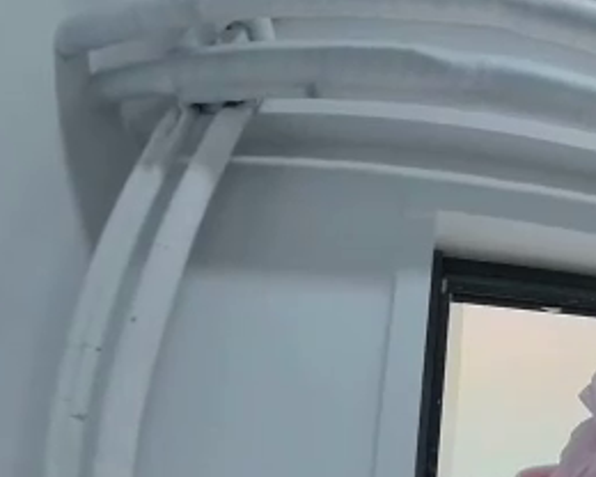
Seen from the camera, point (x=381, y=175) lies at a depth of 104.3 centimeters.
Point (x=381, y=175) and point (x=342, y=381) sit about 61.1 centimeters from each other.
Relative to the camera, point (x=549, y=278) sits at a depth of 94.5 centimeters.
